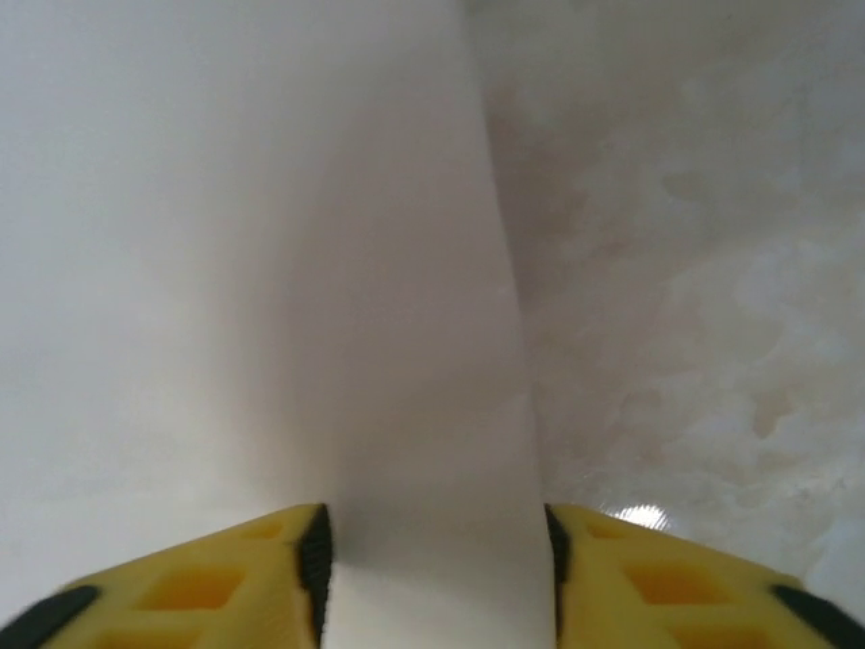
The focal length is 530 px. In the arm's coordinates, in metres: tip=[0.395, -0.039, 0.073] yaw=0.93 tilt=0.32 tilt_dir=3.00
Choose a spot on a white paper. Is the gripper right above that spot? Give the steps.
White paper: pixel (406, 338)
Going straight down, the gripper lands at: (467, 414)
Offset right in the picture ≈ -0.017 m
Offset up in the picture ≈ 0.024 m
Picture right, in the arm's axes = (cos(yaw), sin(yaw)) = (cos(0.93), sin(0.93)) = (0.598, 0.802)
Picture up, in the arm's axes = (-sin(yaw), cos(yaw)) = (-0.802, 0.598)
Move = offset right · picture right + offset up · picture up = -0.017 · (0.598, 0.802) + 0.024 · (-0.802, 0.598) = (-0.029, 0.001) m
New position = tip + move = (0.395, -0.039) + (-0.029, 0.001) = (0.366, -0.038) m
Length of the move = √((-0.029)² + 0.001²) = 0.029 m
Lined up (within 0.02 m)? 0.029 ≥ 0.02, so no
